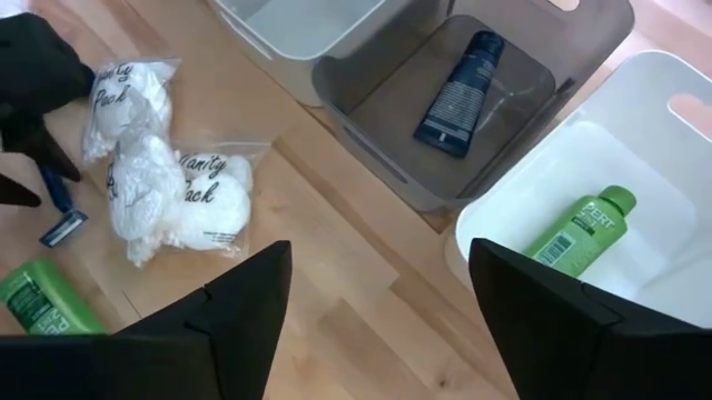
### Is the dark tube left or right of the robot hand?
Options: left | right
right

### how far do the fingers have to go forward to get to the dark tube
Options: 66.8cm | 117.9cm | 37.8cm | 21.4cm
21.4cm

